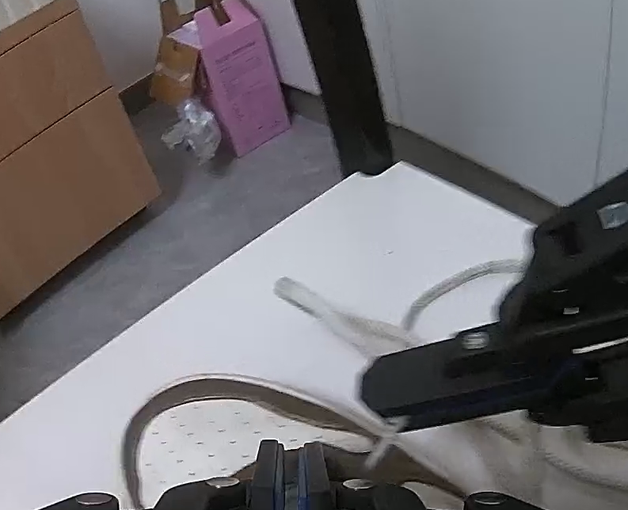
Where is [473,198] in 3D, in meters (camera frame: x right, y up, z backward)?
(0.097, 0.035, -0.351)

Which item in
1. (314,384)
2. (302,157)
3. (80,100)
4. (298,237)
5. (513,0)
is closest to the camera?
(314,384)

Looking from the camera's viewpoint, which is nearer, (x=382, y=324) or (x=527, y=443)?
(x=527, y=443)

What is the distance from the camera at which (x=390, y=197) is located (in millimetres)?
366

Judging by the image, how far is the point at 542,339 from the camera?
0.432 ft

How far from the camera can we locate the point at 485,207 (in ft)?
1.122

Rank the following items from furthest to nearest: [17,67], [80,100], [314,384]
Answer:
[80,100] → [17,67] → [314,384]

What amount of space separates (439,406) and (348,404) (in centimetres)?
11.5

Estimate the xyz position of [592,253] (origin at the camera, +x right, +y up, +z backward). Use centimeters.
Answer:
(5.7, 0.1, -11.2)

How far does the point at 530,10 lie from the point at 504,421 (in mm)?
559

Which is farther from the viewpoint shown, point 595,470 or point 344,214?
point 344,214

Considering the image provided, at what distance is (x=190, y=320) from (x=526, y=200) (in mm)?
658

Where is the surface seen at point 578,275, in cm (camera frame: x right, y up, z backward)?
(5.5, -0.3, -11.5)

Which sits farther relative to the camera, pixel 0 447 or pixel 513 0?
pixel 513 0

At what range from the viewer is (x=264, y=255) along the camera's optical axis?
35.1 centimetres

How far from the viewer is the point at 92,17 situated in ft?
3.990

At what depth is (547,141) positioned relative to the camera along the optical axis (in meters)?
0.739

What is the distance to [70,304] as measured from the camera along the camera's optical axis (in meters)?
0.959

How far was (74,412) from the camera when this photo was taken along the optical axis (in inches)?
11.72

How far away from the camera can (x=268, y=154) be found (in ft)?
3.778

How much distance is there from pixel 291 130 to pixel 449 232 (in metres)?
0.901

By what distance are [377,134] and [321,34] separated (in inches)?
2.98

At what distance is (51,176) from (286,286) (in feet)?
2.267
